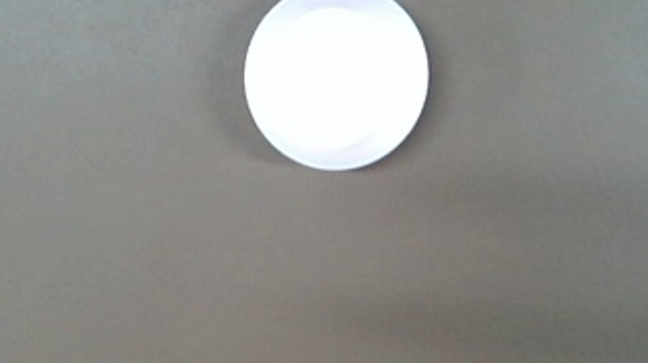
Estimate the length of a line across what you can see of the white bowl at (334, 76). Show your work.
True span ≈ 12.6 cm
Opposite edges: (243, 76), (430, 76)
Apparent span = 430 − 243 = 187 px
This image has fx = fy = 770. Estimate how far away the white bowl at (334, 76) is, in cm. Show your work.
Depth = focal length × true span / apparent span = 770 × 12.6 / 187 = 51.9 cm
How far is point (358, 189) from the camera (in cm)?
55.3
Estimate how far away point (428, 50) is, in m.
0.53
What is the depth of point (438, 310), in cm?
57.3
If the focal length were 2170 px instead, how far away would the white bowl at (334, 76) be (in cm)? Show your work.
Depth = focal length × true span / apparent span = 2170 × 12.6 / 187 = 146.2 cm
